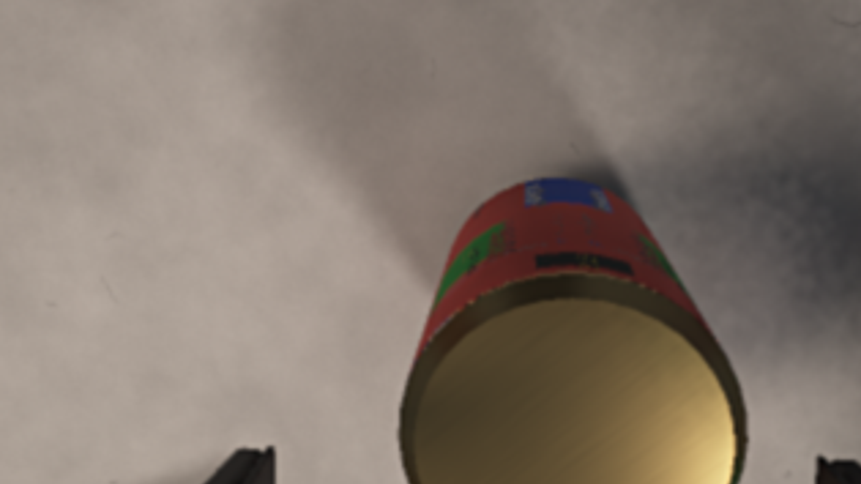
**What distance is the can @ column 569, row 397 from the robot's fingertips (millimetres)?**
17 millimetres.

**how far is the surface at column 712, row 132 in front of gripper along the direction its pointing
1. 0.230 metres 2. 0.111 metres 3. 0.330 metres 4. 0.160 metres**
2

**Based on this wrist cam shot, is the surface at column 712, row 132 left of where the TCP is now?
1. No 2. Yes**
1

